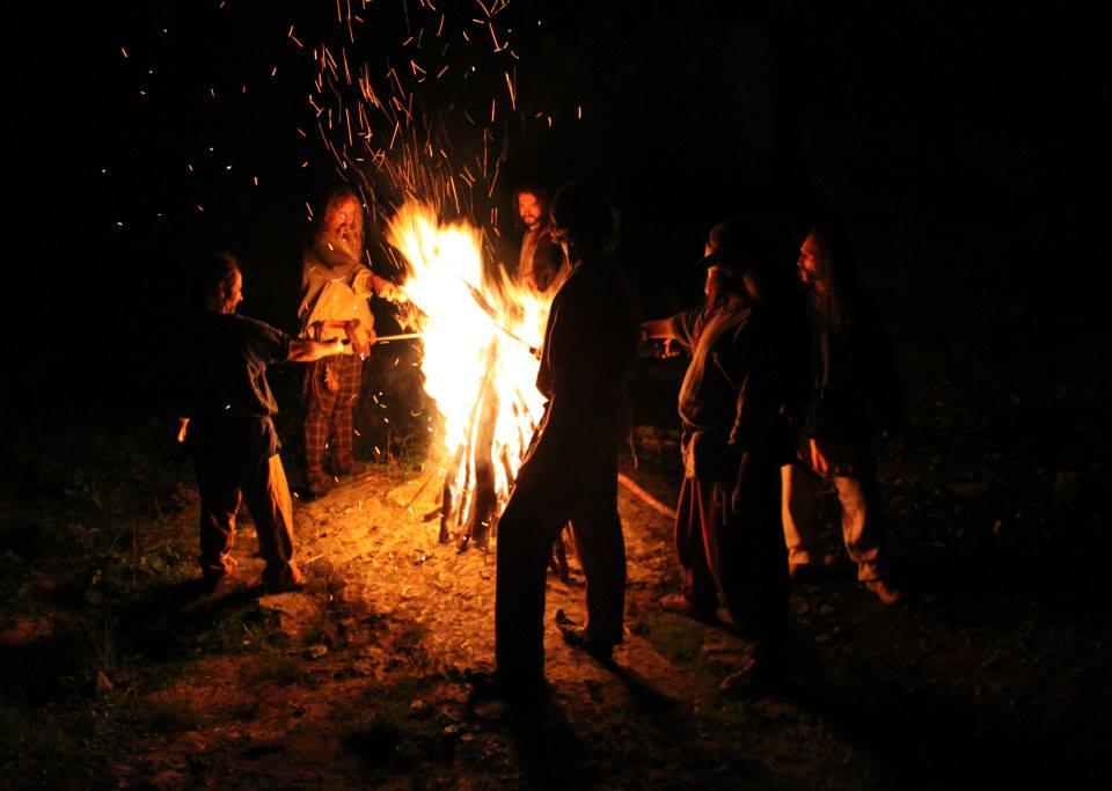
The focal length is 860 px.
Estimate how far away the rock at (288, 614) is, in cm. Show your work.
Edge pixels: (259, 607), (318, 607)
Actual size: about 36.1 cm
Apparent size = 318 - 259 = 59 px
Depth = focal length * actual size / apparent size = 860 * 36.1 / 59 = 526.2 cm
